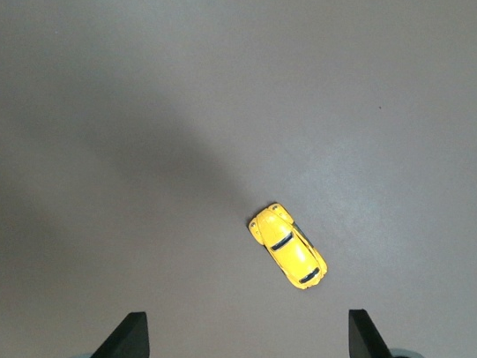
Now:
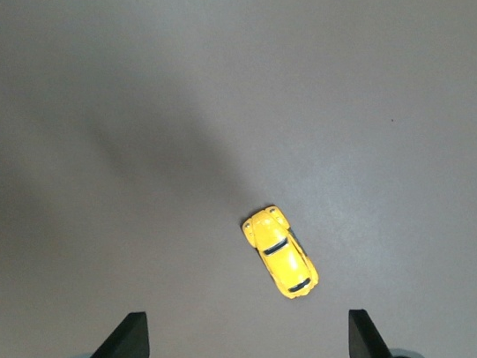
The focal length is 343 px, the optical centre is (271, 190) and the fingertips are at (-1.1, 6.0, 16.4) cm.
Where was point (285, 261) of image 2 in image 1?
[293, 254]
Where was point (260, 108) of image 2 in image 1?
[251, 110]
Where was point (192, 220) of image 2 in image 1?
[199, 224]
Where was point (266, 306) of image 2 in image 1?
[280, 298]
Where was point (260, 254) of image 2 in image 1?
[268, 250]
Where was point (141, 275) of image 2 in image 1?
[152, 277]
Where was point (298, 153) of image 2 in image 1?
[293, 150]
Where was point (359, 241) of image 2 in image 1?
[362, 226]
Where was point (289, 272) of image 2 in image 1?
[298, 265]
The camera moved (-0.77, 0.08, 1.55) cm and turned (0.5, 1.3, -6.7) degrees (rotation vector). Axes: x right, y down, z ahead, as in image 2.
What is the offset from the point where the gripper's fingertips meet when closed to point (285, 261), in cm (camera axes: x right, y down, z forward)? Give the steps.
In image 1: (293, 254)
Lens distortion: small
Corrected for the turn = (293, 254) rotated by (-0.5, -1.3, 6.7) degrees = (277, 259)
Parallax in x = 277 - 285 = -8 px, too small to triangulate
Depth ~ 34.8 cm
Right of the camera = (x - centre x) * depth / focal length = (285 - 271) * 34.8 / 343 = 1.4 cm
Down from the camera = (y - centre y) * depth / focal length = (261 - 190) * 34.8 / 343 = 7.2 cm
Offset = (right, down, depth) - fingertips = (1.4, 7.2, 34.8) - (-1.1, 6.0, 16.4) = (2.5, 1.2, 18.4) cm
Between the fingers? no
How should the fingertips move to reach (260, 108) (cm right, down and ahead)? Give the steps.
In image 1: (251, 110)
Lens distortion: small
Corrected for the turn = (251, 110) rotated by (-0.5, -1.3, 6.7) degrees = (253, 111)
Parallax in x = 253 - 260 = -7 px, too small to triangulate
Depth ~ 36.4 cm
Right of the camera = (x - centre x) * depth / focal length = (260 - 271) * 36.4 / 343 = -1.2 cm
Down from the camera = (y - centre y) * depth / focal length = (108 - 190) * 36.4 / 343 = -8.7 cm
Offset = (right, down, depth) - fingertips = (-1.2, -8.7, 36.4) - (-1.1, 6.0, 16.4) = (-0.1, -14.7, 20.0) cm
Between the fingers? no
